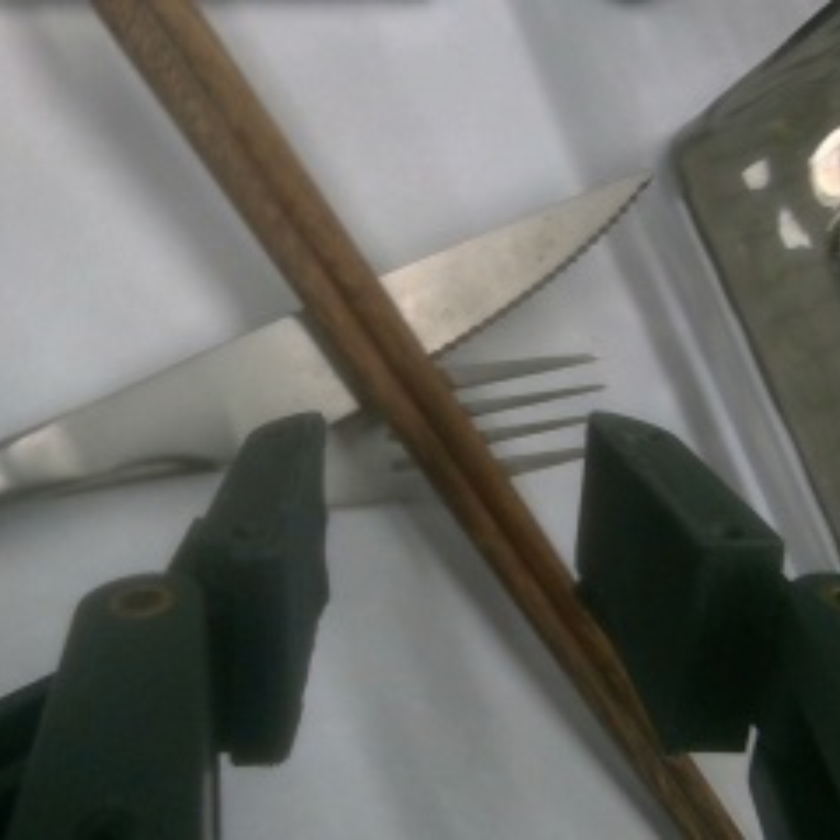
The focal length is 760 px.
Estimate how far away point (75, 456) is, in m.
0.122
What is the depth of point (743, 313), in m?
0.166
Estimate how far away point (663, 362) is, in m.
0.166
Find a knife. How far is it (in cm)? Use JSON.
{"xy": [173, 421], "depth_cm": 12.6}
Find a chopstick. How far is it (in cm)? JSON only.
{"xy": [519, 544], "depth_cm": 13.5}
